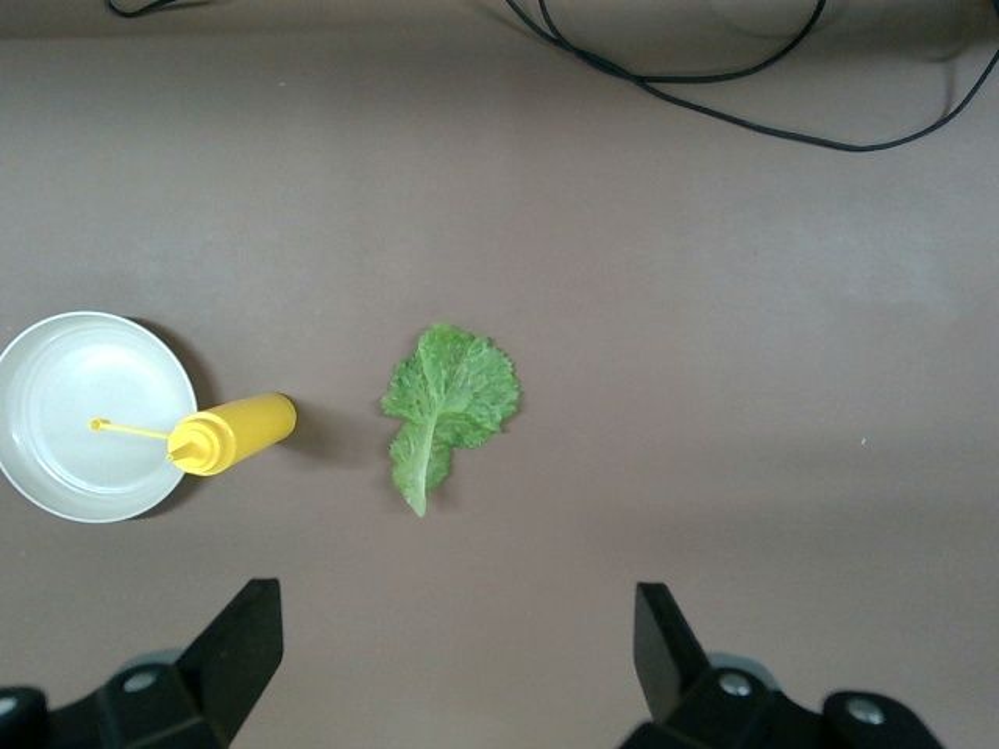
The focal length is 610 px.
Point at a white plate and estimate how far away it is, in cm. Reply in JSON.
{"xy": [78, 367], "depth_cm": 57.1}
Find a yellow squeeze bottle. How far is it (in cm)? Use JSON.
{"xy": [209, 440], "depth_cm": 42.7}
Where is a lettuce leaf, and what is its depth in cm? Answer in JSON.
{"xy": [456, 390], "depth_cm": 55.8}
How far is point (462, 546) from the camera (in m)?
0.587
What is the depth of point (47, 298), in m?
0.574
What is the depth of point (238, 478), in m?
0.585
